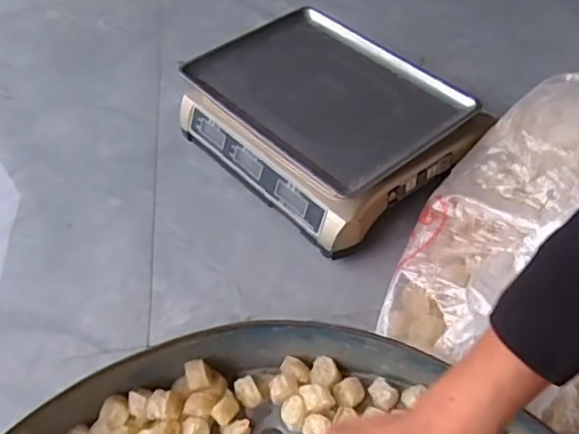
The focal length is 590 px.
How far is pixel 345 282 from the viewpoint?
0.677m

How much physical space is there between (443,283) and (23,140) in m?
0.650

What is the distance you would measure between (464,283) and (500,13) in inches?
27.80

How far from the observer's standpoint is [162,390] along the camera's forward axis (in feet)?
1.765

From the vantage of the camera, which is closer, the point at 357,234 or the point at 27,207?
the point at 357,234

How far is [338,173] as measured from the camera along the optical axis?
660mm

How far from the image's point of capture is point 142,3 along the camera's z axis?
116.0 cm

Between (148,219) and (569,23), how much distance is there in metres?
0.839

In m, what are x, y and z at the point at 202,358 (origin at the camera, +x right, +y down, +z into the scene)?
(-0.078, 0.128, 0.548)

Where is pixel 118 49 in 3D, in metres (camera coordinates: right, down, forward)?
(-0.299, -0.296, 1.047)

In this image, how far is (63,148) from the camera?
2.875 ft

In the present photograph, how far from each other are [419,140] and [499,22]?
51.0cm

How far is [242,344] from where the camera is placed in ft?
1.778

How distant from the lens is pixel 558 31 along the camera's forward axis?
103.0cm

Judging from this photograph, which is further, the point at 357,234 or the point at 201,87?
the point at 201,87

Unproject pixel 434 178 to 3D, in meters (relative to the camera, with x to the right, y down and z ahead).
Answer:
(0.179, -0.048, 0.715)

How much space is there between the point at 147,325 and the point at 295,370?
197 mm

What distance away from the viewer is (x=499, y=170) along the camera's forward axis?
64.1cm

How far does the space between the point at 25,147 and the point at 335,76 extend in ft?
1.525

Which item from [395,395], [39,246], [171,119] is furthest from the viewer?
[171,119]

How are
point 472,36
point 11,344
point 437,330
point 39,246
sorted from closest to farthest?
point 437,330
point 11,344
point 39,246
point 472,36

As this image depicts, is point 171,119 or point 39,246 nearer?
point 39,246

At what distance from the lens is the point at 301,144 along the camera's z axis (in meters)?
0.694
